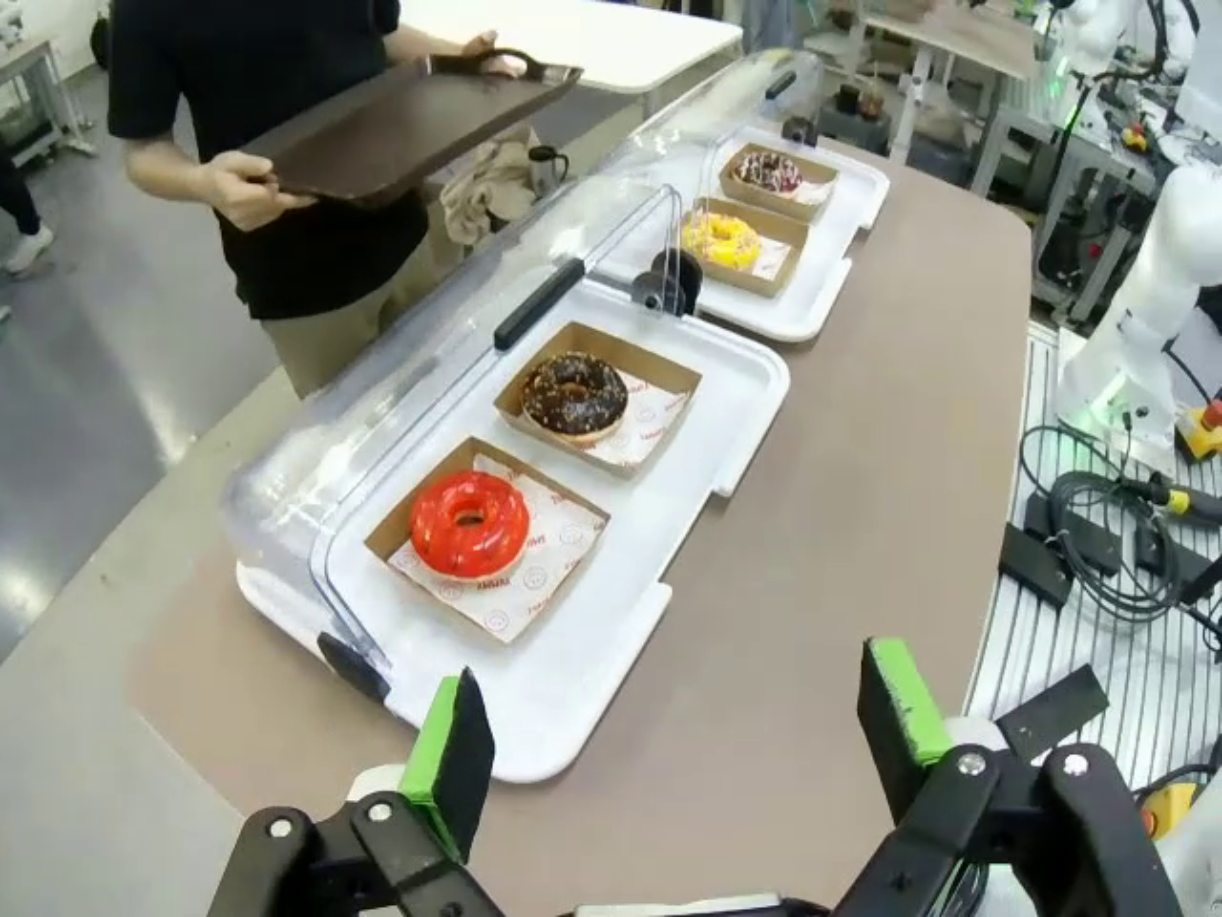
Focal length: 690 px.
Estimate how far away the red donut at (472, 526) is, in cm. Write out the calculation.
Real span ≈ 9.2 cm
Edge pixels: (407, 525), (529, 525)
Apparent span = 529 − 407 = 122 px
Distance = focal length × real span / apparent span = 690 × 9.2 / 122 = 52.0 cm
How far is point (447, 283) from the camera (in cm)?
46.5
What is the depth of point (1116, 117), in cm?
183.1
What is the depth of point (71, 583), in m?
1.380
